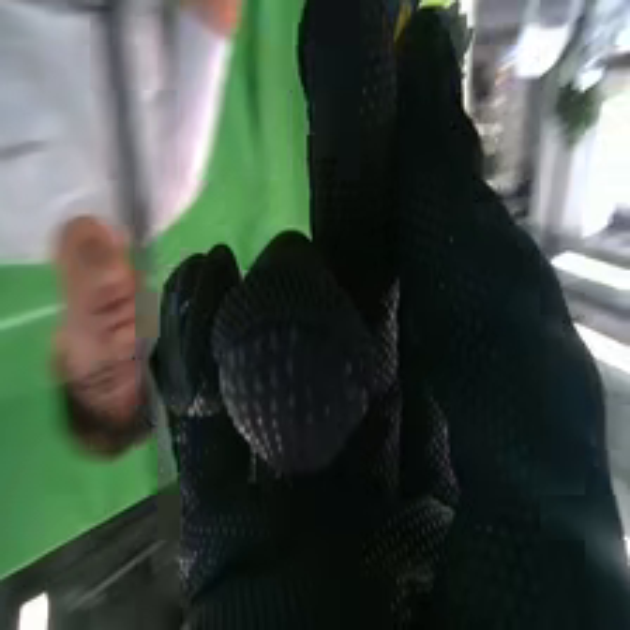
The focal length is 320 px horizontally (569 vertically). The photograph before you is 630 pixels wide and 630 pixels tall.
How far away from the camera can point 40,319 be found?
0.897 meters

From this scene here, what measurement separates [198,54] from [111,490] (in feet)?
3.322

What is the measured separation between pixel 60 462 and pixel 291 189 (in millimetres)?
887

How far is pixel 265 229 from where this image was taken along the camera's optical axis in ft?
3.474

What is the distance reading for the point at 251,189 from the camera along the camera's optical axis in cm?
103.8

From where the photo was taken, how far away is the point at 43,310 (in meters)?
0.897

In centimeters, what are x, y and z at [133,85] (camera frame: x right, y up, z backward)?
(-30.8, 21.4, -52.7)

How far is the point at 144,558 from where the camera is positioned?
2.130 metres

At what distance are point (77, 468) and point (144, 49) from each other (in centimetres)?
90.9

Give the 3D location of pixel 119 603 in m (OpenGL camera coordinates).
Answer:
(-1.226, -1.010, -1.948)

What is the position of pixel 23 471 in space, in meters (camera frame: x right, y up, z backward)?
(-0.876, -0.265, -0.941)

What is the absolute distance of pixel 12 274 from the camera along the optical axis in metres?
0.837

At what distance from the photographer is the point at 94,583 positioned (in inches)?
77.21

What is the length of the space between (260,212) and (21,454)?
2.659 ft

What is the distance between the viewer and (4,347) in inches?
33.54

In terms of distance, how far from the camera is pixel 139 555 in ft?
6.994

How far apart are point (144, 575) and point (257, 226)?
5.869ft
